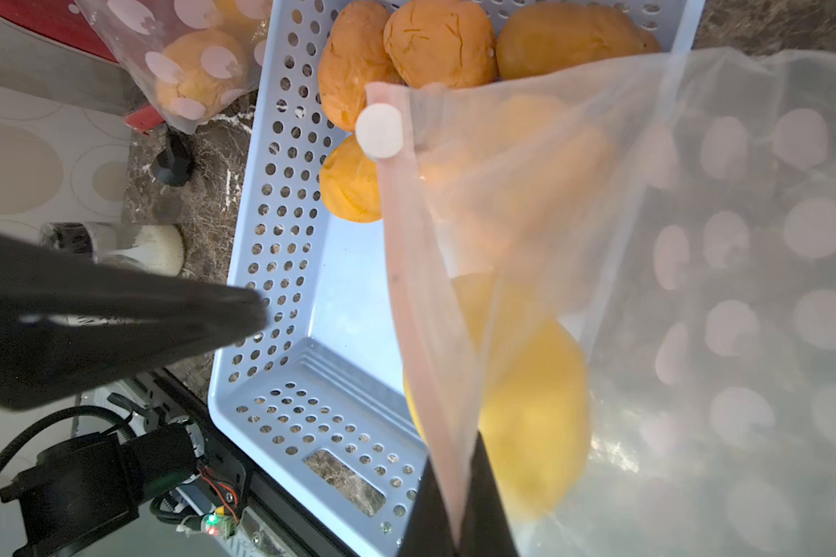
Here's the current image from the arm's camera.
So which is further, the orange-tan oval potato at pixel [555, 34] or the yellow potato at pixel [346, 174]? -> The yellow potato, I'd say.
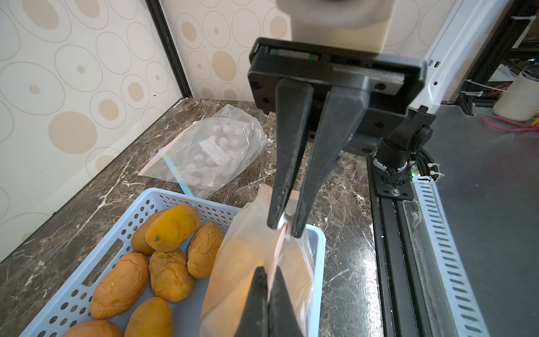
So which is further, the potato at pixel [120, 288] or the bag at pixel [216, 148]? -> The bag, I'd say.
